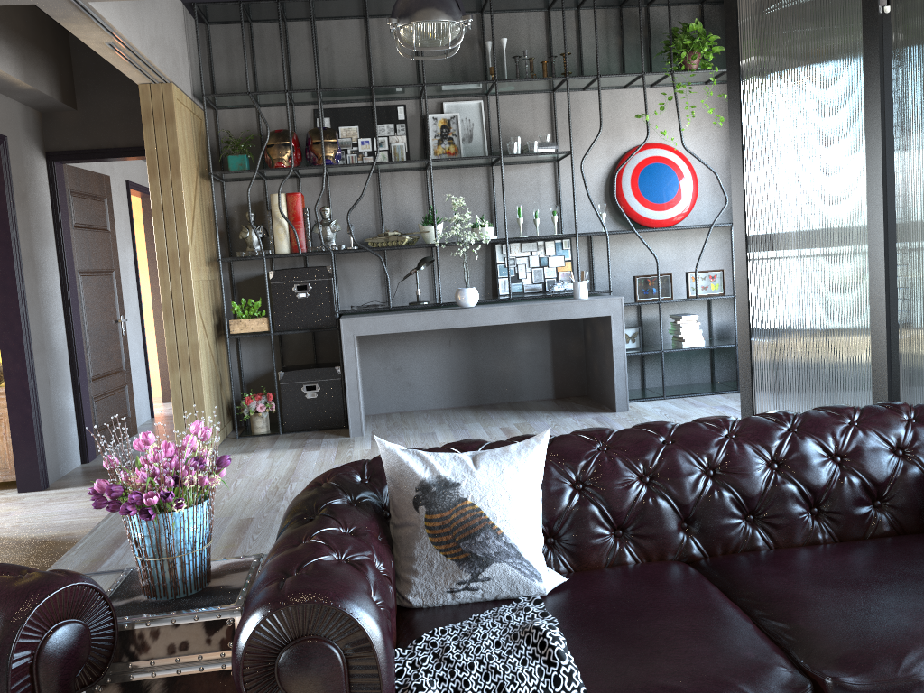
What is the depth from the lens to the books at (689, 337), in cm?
668.2
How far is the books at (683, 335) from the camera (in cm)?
668.9
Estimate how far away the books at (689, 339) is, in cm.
668.4
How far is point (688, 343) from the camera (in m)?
6.663
